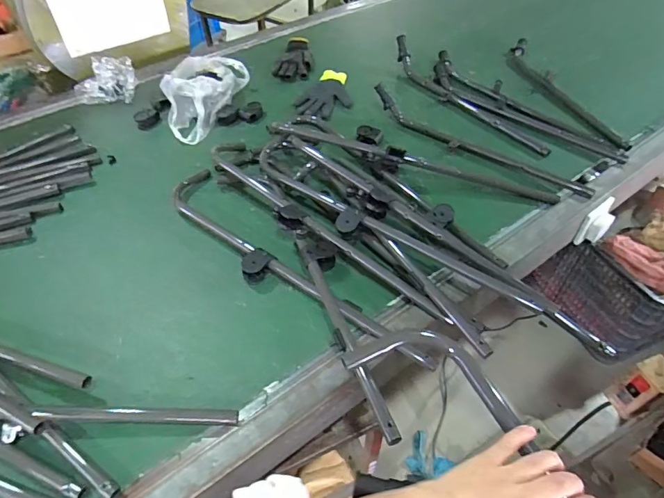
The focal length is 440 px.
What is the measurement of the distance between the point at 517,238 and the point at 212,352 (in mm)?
586

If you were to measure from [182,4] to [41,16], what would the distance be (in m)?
0.386

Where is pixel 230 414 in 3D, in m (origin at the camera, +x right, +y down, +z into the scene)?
(-0.143, 0.234, 0.617)

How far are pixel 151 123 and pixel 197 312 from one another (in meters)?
0.610

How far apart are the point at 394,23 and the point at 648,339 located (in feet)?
4.535

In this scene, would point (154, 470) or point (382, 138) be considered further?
point (382, 138)

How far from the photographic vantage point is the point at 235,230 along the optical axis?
0.863m

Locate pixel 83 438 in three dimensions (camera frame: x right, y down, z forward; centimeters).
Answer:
(-34.0, 25.9, 59.8)

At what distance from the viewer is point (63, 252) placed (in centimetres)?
83.7

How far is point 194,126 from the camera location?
1.080 meters

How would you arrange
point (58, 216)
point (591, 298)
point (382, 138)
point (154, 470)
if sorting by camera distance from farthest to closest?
1. point (591, 298)
2. point (382, 138)
3. point (58, 216)
4. point (154, 470)

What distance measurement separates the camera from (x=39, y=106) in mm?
1184

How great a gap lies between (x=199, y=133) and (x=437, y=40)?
2.880 ft

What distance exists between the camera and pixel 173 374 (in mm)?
658

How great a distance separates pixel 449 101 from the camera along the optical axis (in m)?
1.145

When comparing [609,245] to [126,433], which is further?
[609,245]

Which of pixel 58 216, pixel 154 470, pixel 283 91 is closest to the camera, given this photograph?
pixel 154 470

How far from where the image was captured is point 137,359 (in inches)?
26.68

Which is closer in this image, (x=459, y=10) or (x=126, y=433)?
(x=126, y=433)

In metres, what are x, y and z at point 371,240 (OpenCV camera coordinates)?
(0.072, -0.016, 0.798)

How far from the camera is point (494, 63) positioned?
1321 millimetres

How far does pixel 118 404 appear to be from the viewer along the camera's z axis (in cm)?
63.2

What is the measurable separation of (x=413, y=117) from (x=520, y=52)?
471 millimetres
